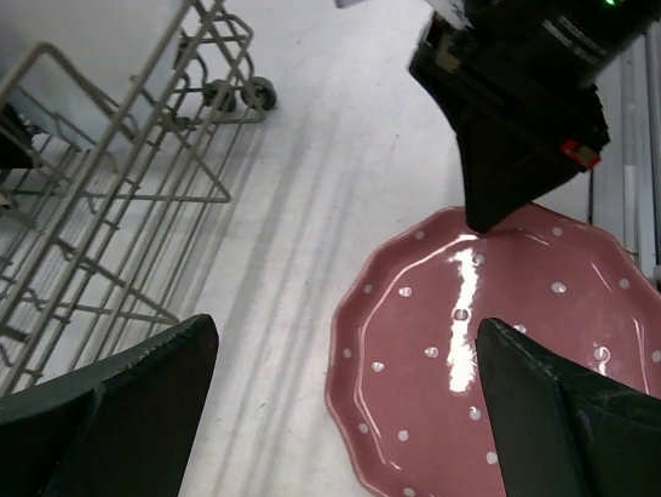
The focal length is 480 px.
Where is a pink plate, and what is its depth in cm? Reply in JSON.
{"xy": [552, 275], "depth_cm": 28.5}
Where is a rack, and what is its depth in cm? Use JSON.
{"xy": [108, 240], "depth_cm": 43.0}
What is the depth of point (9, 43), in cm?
40.3
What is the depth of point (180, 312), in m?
0.389
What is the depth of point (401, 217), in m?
0.373
